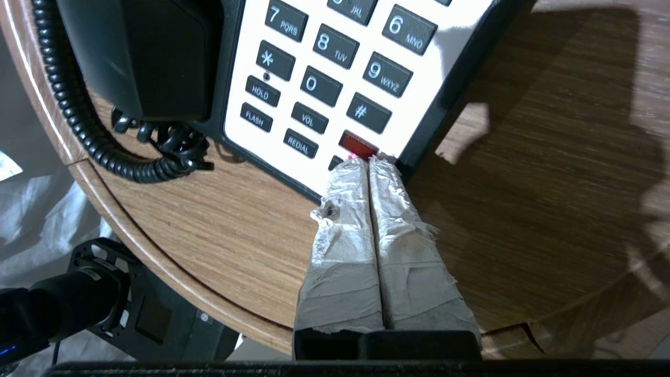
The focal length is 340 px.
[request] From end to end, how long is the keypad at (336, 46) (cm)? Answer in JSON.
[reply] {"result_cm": 1.4}
